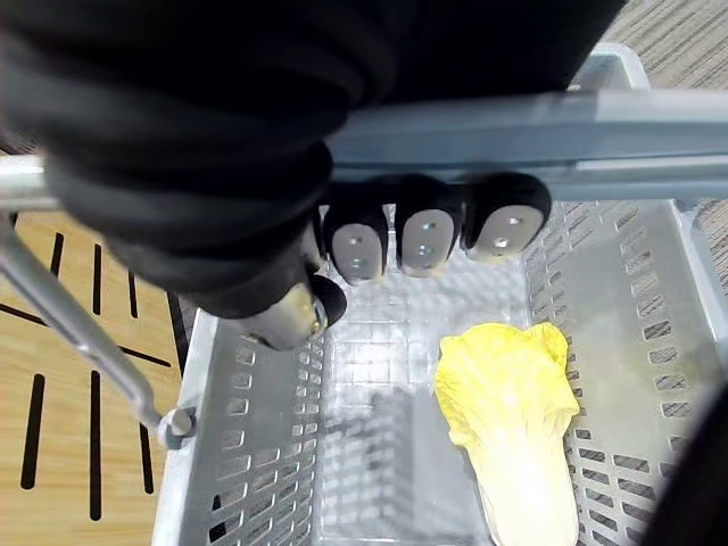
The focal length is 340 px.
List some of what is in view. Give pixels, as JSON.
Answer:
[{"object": "pale yellow leafy cabbage", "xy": [512, 421]}]

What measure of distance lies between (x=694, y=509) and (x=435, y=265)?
14.1cm

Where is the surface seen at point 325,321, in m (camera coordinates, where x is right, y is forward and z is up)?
(-0.009, 0.101, -0.010)

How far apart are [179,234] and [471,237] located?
0.070 meters

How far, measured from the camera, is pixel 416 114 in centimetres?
6.6

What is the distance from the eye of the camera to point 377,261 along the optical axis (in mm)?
94

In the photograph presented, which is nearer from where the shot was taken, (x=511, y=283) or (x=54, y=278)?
(x=54, y=278)

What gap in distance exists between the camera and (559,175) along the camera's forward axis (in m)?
0.078

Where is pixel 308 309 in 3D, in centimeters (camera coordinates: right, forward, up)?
(-1.2, 8.7, -0.6)

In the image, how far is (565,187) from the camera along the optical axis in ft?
0.267

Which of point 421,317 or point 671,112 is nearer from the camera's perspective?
point 671,112

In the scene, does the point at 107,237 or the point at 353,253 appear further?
the point at 353,253

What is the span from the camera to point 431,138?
2.69 inches

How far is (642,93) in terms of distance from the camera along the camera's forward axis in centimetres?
6.3

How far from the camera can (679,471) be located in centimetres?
13.1

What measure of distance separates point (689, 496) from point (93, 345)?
8.28 inches

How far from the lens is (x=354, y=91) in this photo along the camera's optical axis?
52mm

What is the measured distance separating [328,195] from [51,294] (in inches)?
2.91
